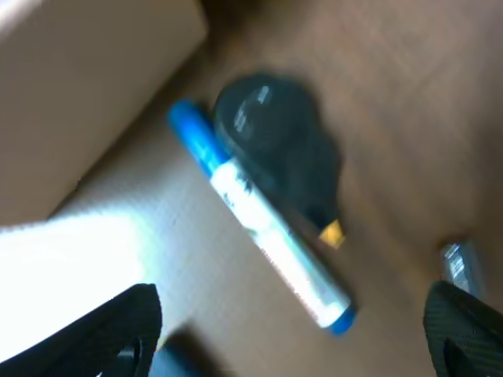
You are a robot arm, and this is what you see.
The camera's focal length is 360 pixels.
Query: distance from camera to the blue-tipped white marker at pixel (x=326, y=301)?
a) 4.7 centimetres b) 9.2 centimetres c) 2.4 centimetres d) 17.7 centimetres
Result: d
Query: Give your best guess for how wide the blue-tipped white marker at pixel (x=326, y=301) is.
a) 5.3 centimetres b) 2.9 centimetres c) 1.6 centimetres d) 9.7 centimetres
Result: c
